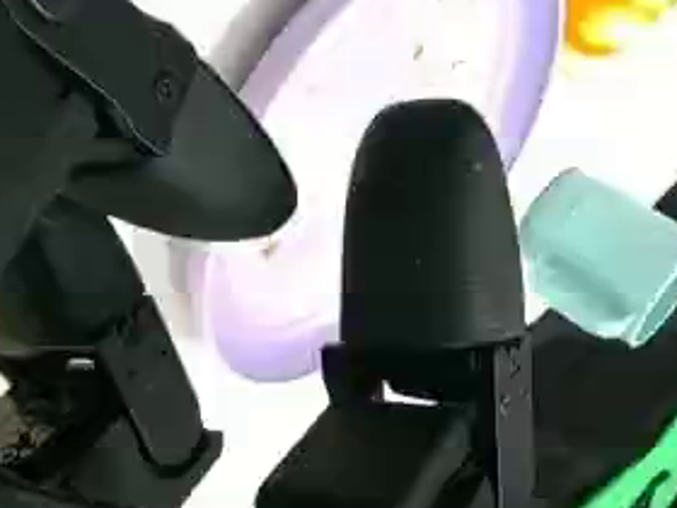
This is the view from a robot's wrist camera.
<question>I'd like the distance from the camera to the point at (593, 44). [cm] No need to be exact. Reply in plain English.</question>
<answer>The point at (593, 44) lies at roughly 44 cm from the camera.</answer>
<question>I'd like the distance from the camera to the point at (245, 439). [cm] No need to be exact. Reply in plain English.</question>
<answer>The point at (245, 439) lies at roughly 44 cm from the camera.</answer>
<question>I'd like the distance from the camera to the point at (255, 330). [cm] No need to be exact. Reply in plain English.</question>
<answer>The point at (255, 330) lies at roughly 36 cm from the camera.</answer>
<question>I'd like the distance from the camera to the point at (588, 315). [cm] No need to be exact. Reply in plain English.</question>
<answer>The point at (588, 315) lies at roughly 55 cm from the camera.</answer>
